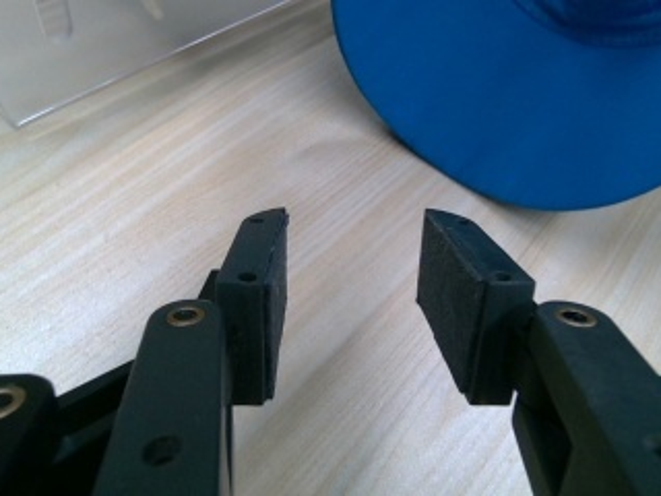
Along the camera's viewing axis, pixel (267, 432) is 130 mm out.
As far as I can tell, pixel (412, 242) is 173 mm from the camera.
Ranking pixel (424, 466) and pixel (438, 65) by depth, the farther comes out as pixel (438, 65).
A straight line from pixel (267, 432) to pixel (412, 242) would be 86 mm long.
The range from the camera to pixel (657, 40) is 153 mm.
